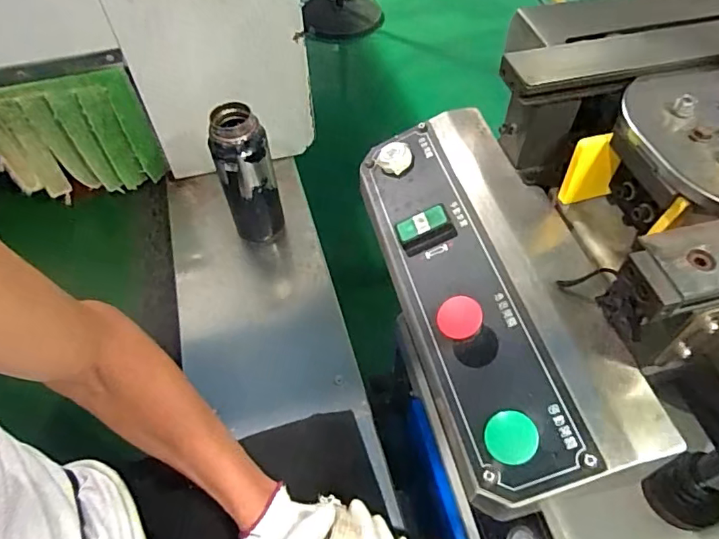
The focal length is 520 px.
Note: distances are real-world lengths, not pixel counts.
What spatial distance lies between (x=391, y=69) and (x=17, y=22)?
1808mm

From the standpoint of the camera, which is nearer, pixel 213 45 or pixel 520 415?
pixel 520 415

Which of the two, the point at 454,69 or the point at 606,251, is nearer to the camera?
the point at 606,251

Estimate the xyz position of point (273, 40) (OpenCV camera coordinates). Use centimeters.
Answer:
(-13.2, -35.0, 80.3)

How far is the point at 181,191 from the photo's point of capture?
947mm

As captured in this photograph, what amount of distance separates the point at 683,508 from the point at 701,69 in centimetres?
45.8

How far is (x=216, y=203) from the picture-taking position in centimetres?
91.3

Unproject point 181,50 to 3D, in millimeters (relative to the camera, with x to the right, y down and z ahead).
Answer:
(-265, -327, 781)

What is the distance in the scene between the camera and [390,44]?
2386 millimetres

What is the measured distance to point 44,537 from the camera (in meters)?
0.379

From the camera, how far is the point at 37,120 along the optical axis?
2.707 feet

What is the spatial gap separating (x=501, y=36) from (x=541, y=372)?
2.198 meters

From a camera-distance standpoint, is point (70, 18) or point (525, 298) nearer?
point (525, 298)

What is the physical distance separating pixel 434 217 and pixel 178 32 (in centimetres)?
50.1

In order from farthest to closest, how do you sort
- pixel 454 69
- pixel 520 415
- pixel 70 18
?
1. pixel 454 69
2. pixel 70 18
3. pixel 520 415

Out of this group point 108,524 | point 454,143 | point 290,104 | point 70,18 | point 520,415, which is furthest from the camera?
point 290,104

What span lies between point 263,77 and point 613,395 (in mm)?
687

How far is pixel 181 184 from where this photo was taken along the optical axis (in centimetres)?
95.6

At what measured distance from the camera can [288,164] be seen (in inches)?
39.11

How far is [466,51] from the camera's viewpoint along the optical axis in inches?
88.72

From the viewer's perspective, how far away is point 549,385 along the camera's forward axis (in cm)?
43.1

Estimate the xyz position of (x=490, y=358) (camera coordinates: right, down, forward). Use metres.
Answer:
(0.115, 0.079, 0.461)

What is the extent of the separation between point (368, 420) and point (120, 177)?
0.611 metres
